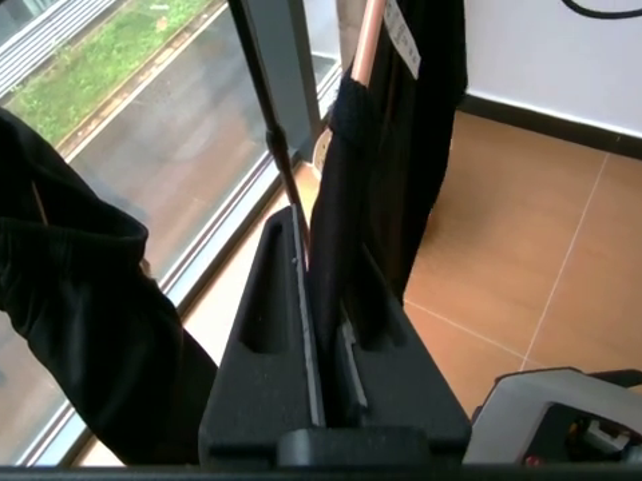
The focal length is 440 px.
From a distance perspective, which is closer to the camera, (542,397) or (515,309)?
(542,397)

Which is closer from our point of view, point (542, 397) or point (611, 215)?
point (542, 397)

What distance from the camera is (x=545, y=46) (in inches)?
58.06

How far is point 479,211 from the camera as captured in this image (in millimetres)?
1591

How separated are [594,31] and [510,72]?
0.296m

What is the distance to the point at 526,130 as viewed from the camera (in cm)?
174.7

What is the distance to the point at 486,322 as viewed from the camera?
1.370 m

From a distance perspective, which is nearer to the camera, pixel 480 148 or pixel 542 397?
pixel 542 397

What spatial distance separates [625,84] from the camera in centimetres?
142.3

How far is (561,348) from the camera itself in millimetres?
1301

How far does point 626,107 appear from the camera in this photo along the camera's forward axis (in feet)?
4.832

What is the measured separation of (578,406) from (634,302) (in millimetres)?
550

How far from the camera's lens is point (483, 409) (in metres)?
1.001

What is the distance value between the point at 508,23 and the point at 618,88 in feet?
1.296

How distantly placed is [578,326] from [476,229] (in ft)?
1.388

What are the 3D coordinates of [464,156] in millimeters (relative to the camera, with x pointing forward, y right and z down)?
(1741, 551, -325)

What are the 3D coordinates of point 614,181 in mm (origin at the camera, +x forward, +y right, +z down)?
(1580, 998, -204)

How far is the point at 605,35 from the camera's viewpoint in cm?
134.4

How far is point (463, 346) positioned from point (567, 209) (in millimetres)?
626

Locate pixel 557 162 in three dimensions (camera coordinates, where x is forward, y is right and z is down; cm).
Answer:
(166.7, 85.5, -28.6)

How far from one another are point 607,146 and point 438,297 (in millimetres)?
828
